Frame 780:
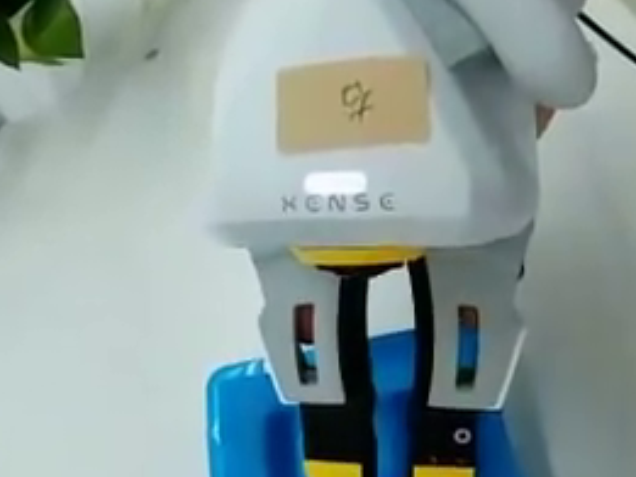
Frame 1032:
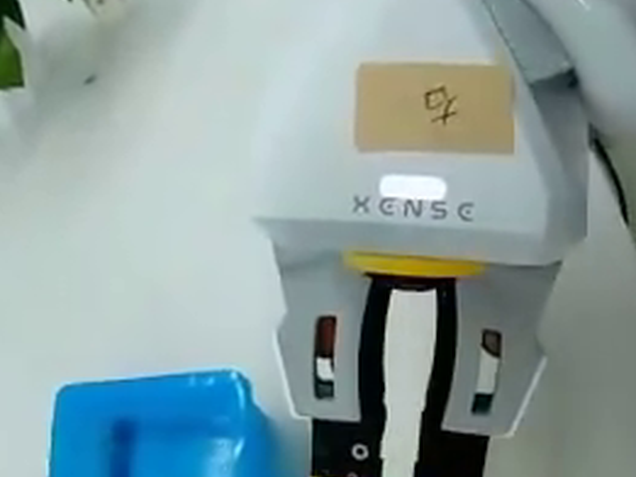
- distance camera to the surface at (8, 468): 0.295 m
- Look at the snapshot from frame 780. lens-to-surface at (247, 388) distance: 0.223 m
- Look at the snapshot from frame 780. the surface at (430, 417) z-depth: 0.156 m
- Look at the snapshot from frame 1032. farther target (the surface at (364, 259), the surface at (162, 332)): The surface at (162, 332)
